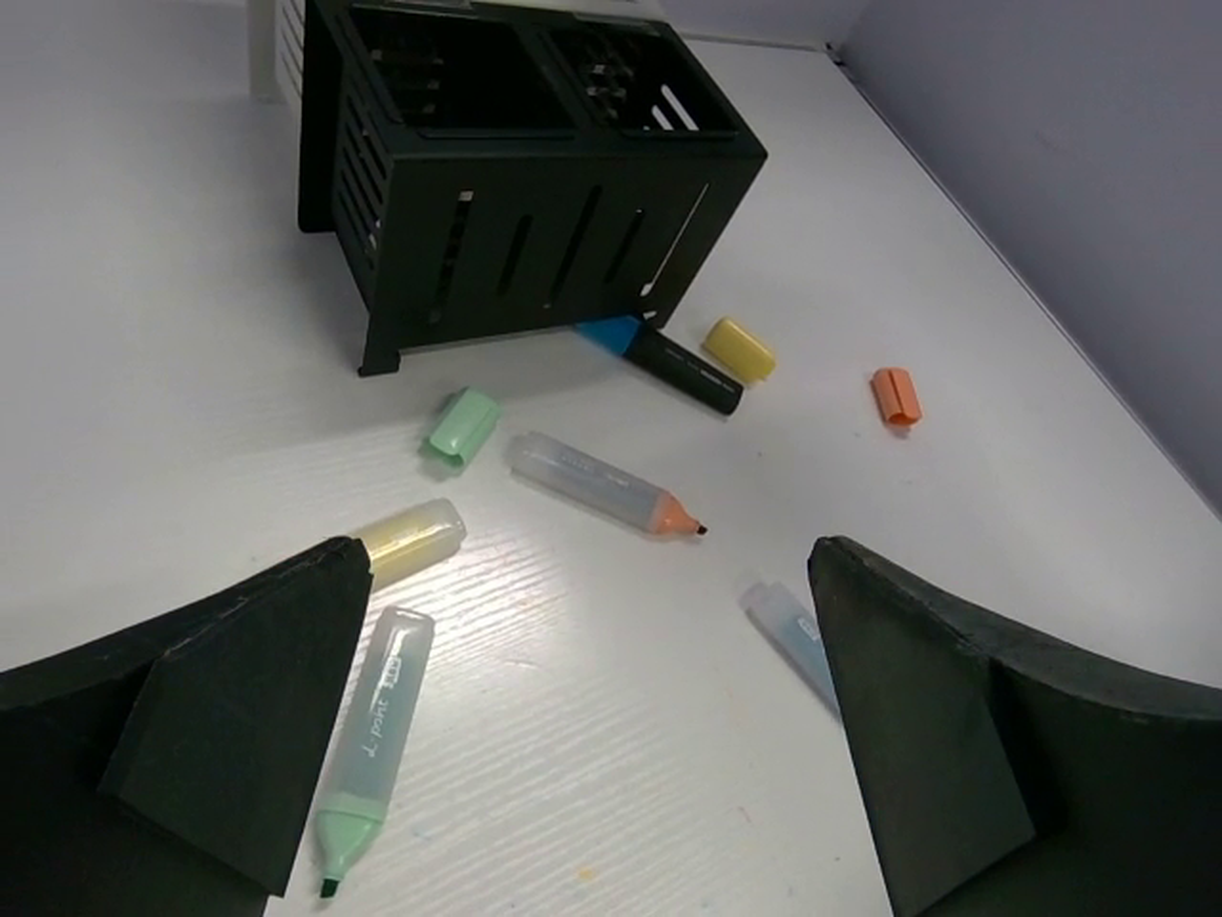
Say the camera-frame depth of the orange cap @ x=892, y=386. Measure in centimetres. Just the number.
49.3
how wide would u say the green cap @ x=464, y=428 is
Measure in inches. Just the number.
0.9
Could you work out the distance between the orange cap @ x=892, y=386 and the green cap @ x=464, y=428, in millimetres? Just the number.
293
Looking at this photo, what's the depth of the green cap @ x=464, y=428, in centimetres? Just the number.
35.1
